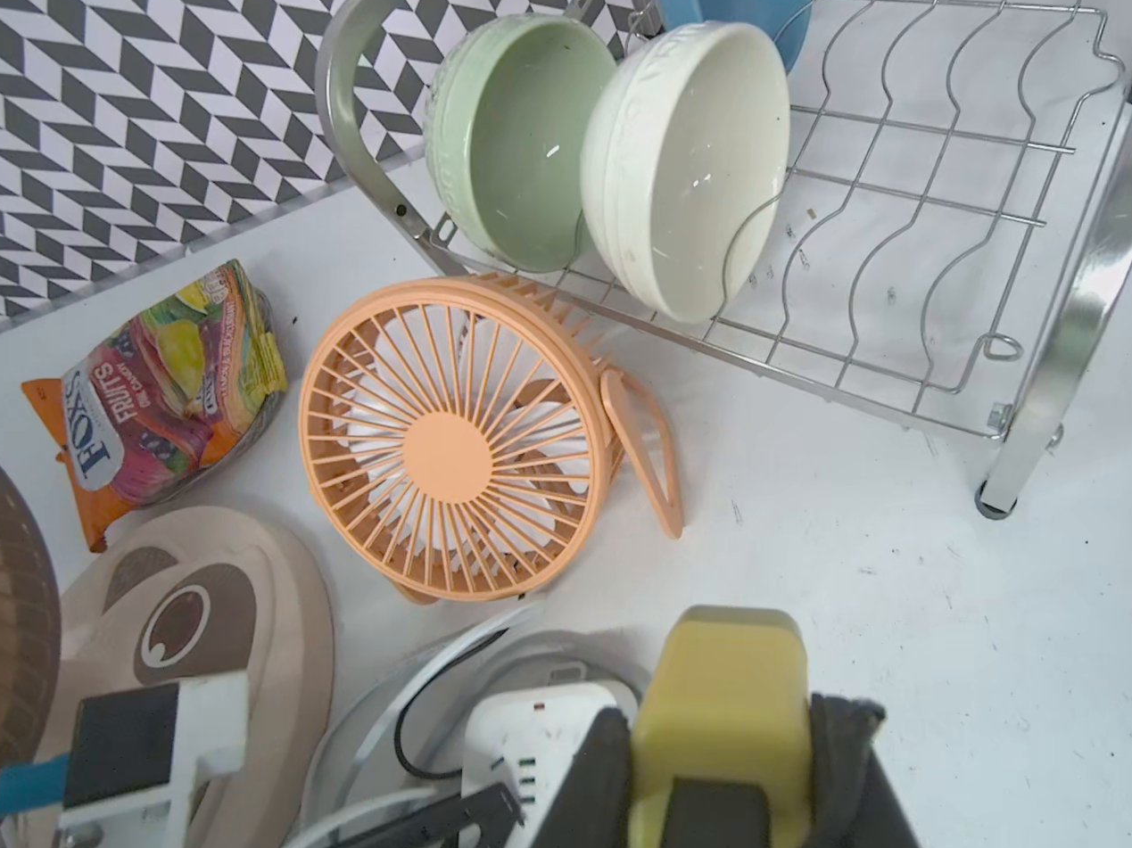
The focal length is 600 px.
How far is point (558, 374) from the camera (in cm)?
22.4
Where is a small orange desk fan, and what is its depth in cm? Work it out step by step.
Location: (467, 423)
Edge pixels: (427, 280), (535, 586)
Apparent size = √((535 − 427)² + (586 − 280)²) = 324 px
True size ≈ 12.3 cm
Distance = focal length × true size / apparent size = 600 × 12.3 / 324 = 22.8 cm
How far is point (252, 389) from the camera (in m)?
0.375
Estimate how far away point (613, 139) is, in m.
0.219
